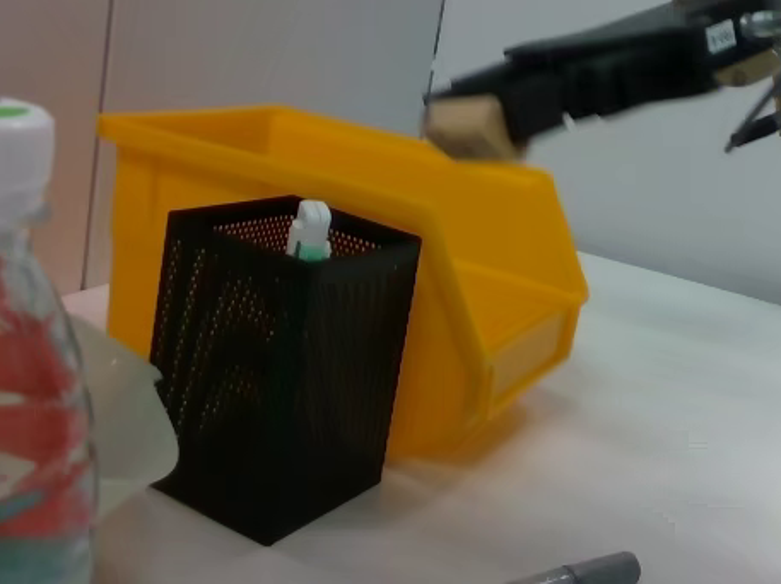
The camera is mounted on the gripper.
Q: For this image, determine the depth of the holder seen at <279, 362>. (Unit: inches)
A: 14.8 inches
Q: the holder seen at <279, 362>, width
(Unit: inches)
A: 3.8 inches
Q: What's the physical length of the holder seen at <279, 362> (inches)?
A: 5.6 inches
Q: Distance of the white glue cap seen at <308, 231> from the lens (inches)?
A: 14.3 inches
